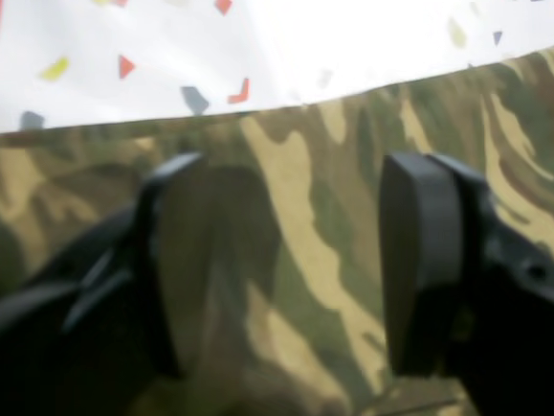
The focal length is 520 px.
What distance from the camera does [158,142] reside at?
0.15 meters

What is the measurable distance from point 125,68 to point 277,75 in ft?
0.17

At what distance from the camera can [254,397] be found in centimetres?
13.9

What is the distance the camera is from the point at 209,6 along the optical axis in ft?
0.59

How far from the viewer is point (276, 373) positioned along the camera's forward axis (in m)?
0.14

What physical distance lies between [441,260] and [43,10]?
13.6 centimetres

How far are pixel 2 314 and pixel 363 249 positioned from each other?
0.11m

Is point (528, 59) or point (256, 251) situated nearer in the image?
point (256, 251)

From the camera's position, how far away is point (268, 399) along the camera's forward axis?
0.460 ft

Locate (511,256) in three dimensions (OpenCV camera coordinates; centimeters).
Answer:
(3.8, 0.8, 8.1)

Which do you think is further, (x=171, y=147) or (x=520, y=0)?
(x=520, y=0)

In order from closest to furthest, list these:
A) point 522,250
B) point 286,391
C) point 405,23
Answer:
1. point 522,250
2. point 286,391
3. point 405,23

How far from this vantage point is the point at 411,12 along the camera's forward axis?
0.22 m

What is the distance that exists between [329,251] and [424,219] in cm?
8.1

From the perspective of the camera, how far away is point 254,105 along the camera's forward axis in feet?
0.59

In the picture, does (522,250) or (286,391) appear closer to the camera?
(522,250)

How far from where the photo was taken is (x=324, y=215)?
16.8 centimetres

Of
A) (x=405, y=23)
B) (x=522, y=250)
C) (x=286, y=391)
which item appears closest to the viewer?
(x=522, y=250)

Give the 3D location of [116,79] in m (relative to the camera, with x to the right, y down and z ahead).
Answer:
(-0.048, -0.039, 0.162)

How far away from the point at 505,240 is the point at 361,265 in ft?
0.27

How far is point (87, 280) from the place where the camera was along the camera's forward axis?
3.27 inches

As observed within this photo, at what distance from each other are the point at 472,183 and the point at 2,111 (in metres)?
0.12

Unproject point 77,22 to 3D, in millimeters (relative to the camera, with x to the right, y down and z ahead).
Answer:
(-59, -55, 160)
